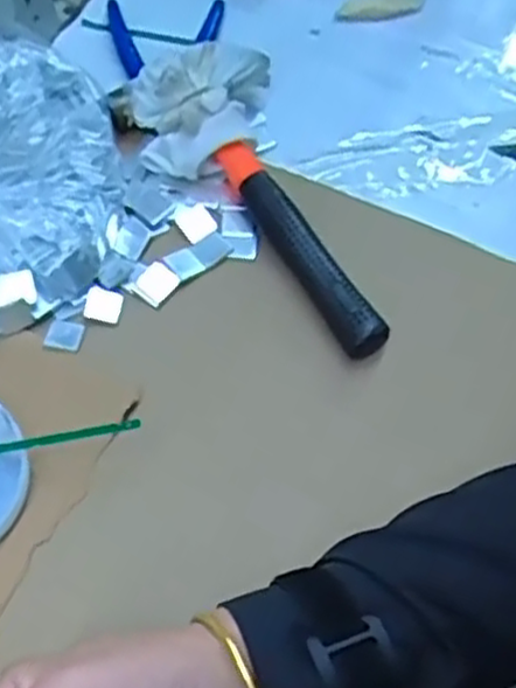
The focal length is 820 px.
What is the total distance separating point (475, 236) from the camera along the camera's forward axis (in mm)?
524

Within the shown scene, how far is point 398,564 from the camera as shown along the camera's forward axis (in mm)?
355

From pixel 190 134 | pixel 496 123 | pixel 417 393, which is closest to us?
pixel 190 134

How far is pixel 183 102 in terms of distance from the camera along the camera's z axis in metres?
0.54

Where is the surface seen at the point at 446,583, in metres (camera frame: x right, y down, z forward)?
(0.080, 0.102, 0.350)

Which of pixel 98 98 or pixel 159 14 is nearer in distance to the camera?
pixel 98 98

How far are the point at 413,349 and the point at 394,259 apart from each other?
0.11 meters

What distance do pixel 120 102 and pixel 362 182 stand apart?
16.2 centimetres

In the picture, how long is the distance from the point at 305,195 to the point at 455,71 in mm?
130

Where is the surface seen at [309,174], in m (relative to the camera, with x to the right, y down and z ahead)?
(0.031, -0.105, 0.550)

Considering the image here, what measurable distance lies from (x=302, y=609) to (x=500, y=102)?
0.39 metres

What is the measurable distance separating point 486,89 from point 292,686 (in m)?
0.42

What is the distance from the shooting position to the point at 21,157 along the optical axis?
0.50 meters

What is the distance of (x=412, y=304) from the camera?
627 millimetres

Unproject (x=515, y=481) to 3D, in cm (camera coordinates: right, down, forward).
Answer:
(11.8, 6.4, 38.8)

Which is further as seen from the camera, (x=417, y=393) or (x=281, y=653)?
(x=417, y=393)

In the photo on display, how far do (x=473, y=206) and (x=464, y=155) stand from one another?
0.139ft

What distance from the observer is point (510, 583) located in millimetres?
348

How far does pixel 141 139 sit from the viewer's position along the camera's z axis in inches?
21.81

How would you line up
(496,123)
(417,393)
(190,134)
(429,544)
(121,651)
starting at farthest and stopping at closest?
(417,393) > (496,123) > (190,134) > (429,544) > (121,651)

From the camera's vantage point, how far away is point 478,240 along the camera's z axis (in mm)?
525

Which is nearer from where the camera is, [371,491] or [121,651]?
[121,651]

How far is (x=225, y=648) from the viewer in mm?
315
